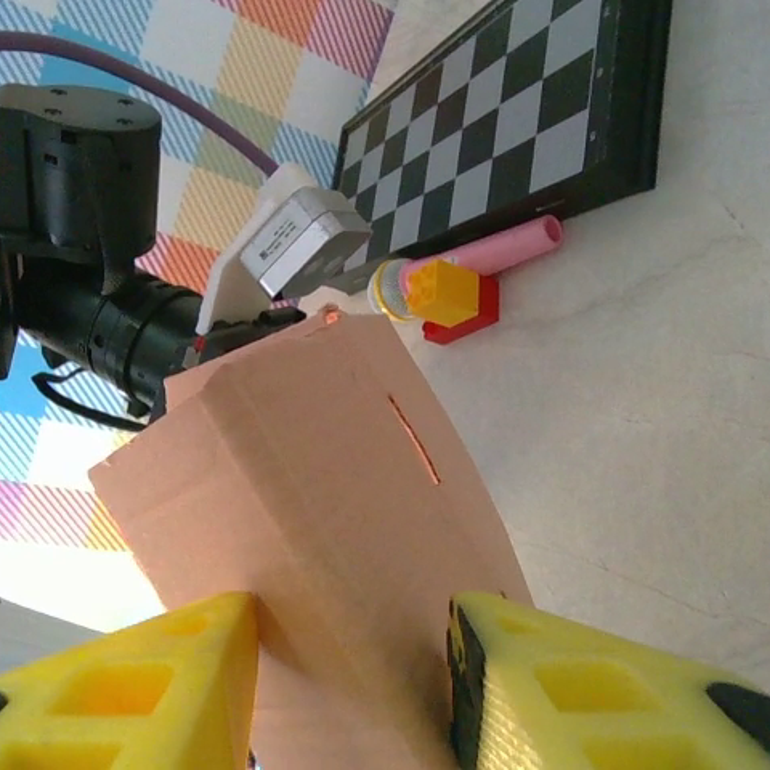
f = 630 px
If someone said the camera shows the pink cylinder at column 534, row 239 on the gripper's left, would you agree or disagree?
Disagree
Should a rope on the pink cylinder at column 534, row 239 be pulled leftwards to centre it in the frame?
Yes
